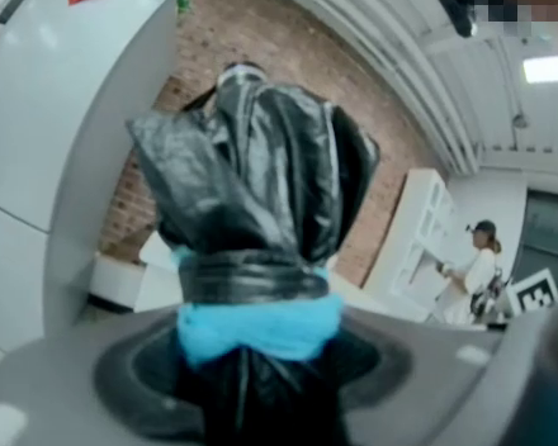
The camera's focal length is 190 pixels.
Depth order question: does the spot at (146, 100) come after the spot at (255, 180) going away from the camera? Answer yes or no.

yes

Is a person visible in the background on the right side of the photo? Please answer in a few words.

Yes, a person is visible.

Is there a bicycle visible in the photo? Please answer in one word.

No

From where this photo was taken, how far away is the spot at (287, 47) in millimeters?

Roughly 975 millimeters from the viewpoint.

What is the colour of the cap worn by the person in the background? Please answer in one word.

Black

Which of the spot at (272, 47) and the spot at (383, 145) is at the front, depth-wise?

I'd say the spot at (272, 47).

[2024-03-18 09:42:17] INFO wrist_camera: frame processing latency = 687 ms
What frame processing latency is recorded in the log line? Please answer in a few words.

687 ms

